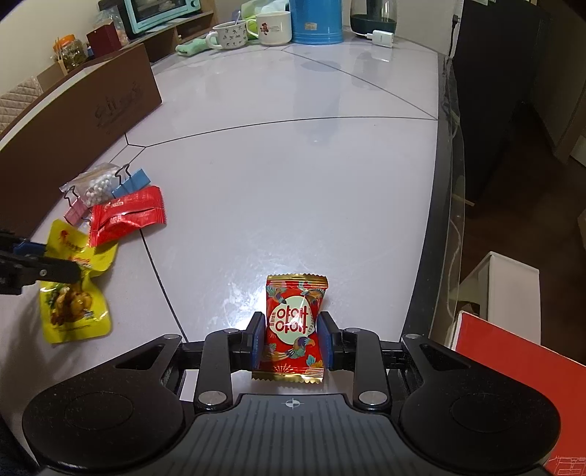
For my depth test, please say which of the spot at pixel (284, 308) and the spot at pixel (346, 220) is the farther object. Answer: The spot at pixel (346, 220)
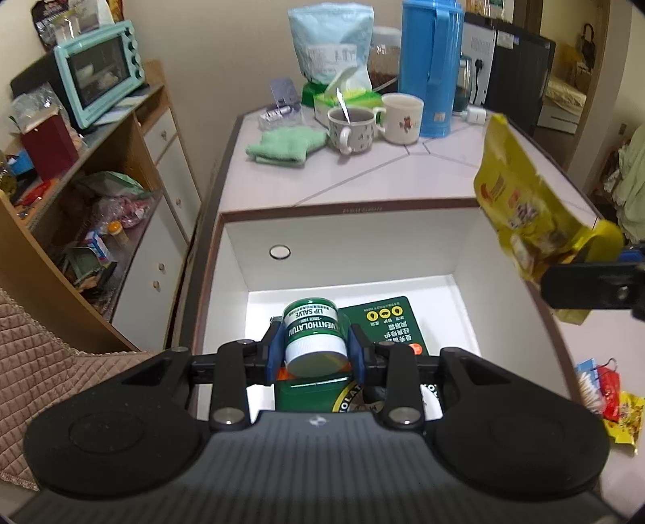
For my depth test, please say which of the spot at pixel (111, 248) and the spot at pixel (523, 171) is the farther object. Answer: The spot at pixel (111, 248)
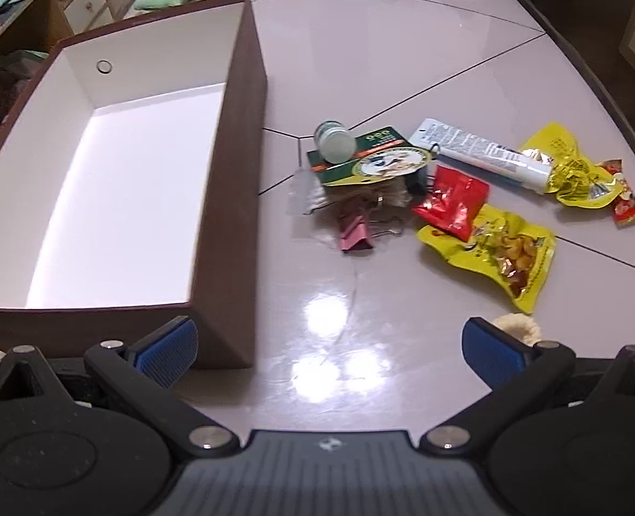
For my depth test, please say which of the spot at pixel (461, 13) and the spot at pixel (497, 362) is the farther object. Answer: The spot at pixel (461, 13)
